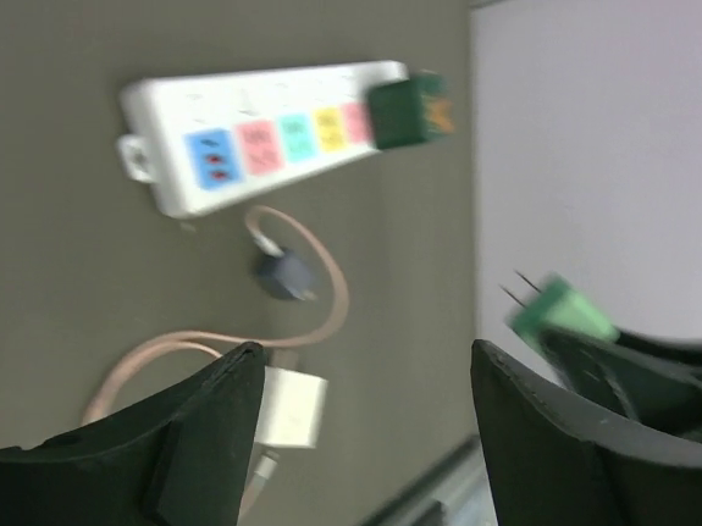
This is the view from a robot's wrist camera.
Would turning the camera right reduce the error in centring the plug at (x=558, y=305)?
Yes
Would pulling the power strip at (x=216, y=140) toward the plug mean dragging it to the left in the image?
No
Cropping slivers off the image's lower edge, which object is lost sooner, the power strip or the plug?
The plug
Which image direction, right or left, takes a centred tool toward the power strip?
Left
